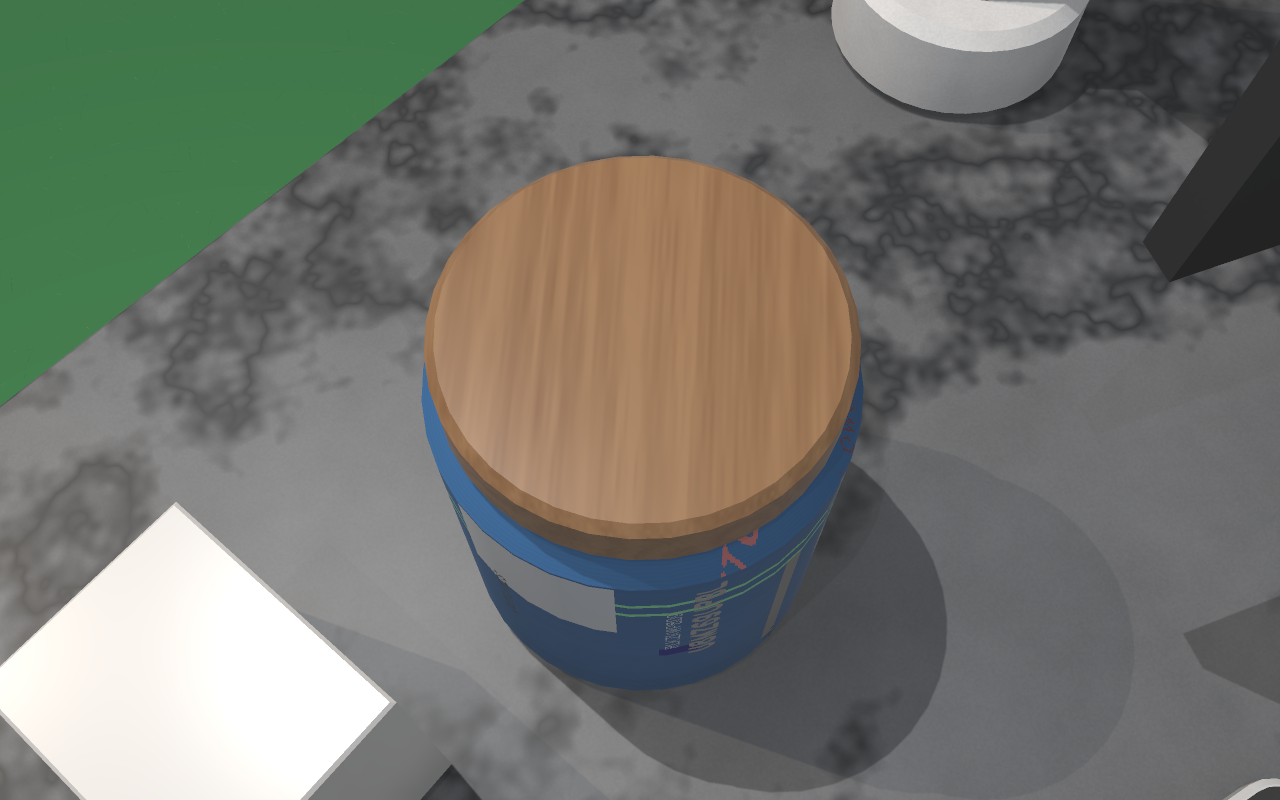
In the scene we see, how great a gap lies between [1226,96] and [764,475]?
0.259 metres

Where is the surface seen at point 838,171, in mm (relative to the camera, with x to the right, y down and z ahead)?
(60, -69, 359)

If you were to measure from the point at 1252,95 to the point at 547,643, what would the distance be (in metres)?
0.179

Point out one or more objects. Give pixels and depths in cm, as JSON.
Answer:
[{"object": "jar", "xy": [642, 412], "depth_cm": 20.5}]

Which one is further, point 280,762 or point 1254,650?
point 1254,650

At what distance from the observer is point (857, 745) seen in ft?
0.937

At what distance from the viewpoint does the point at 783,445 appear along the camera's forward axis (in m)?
0.202

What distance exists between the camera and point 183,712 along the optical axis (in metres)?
0.218

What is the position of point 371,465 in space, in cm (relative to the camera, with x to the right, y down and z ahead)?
(-7.2, 1.7, 31.8)

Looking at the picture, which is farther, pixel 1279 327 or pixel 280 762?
pixel 1279 327

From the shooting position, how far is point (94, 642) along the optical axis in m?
0.224

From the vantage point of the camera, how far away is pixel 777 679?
0.960 feet

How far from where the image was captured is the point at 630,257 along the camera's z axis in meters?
0.219

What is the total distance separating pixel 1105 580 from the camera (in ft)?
0.995

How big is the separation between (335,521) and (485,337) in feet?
0.393

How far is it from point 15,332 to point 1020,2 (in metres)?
0.988

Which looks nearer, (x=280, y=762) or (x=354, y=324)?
(x=280, y=762)

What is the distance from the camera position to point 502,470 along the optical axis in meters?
0.200
